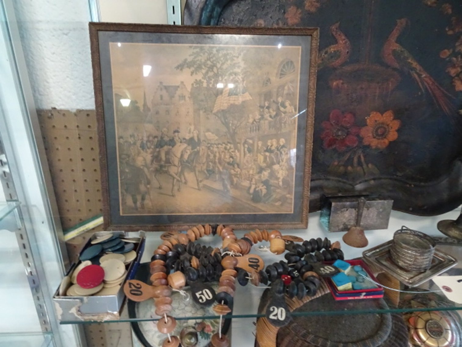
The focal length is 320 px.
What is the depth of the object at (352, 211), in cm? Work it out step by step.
Endpoints: (320, 215), (391, 211)
Physical size: about 15.5 cm
Size in the image = sqrt((391 - 320)^2 + (215 - 211)^2) = 71 px
Distance from the camera = focal length * physical size / size in the image = 320 * 15.5 / 71 = 69.9 cm
